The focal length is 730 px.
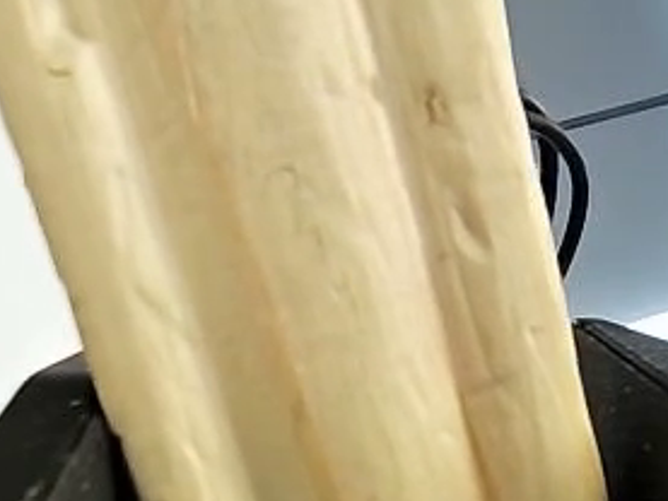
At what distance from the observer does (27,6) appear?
0.066 m

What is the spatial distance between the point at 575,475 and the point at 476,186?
28mm

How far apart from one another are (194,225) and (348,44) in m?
0.021

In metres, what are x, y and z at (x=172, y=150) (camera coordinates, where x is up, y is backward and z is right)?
(0.009, -0.065, -0.014)

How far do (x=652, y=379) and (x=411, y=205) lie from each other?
0.093 ft

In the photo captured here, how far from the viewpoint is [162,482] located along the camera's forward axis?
65 millimetres

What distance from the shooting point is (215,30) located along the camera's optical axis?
65 millimetres

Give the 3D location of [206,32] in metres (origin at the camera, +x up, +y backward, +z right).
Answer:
(0.019, -0.065, -0.011)

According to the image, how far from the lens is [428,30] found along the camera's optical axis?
0.214 feet

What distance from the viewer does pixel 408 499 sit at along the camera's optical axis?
0.064 meters

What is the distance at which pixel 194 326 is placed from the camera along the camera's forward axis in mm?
65

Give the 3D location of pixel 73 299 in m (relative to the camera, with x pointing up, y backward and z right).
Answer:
(-0.004, -0.067, -0.023)

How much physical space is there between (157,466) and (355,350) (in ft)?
0.065

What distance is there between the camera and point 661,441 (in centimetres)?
6.3

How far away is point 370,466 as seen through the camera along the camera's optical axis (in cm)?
6.4

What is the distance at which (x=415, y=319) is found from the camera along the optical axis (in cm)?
6.5
